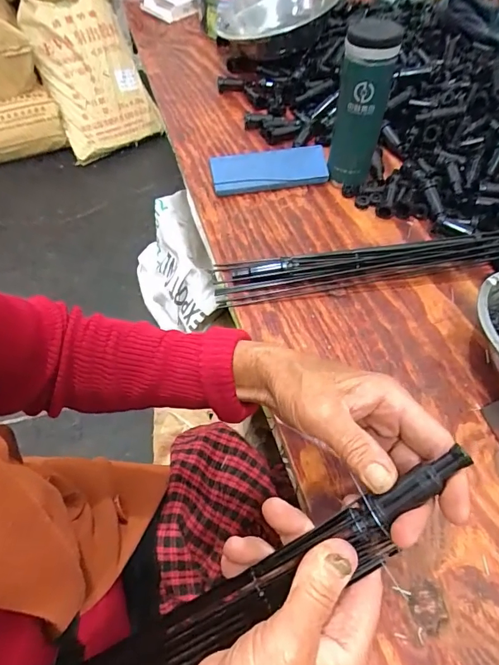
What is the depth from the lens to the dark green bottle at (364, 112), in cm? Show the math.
Edge pixels: (380, 18), (342, 185)
Real size across the view ≈ 21.2 cm
Size in pixels = √((380 − 342)² + (185 − 18)²) = 171 px
Focal length ≈ 420 px
Distance from the camera = focal length × real size ÷ size in pixels = 420 × 21.2 ÷ 171 = 52.1 cm
